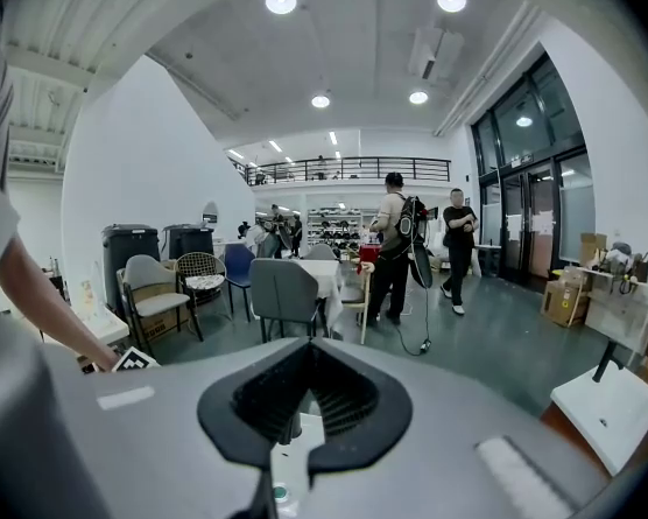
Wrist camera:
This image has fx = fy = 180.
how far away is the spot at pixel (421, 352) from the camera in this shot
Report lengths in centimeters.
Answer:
134.3 cm
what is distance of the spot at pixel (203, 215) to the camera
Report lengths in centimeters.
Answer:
275.0 cm
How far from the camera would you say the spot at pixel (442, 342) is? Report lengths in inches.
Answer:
57.0 in
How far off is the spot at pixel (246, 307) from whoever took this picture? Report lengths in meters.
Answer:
1.738 m
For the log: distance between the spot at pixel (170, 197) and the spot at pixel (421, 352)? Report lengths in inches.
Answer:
143.8 in
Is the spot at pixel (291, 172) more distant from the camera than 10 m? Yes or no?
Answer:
no
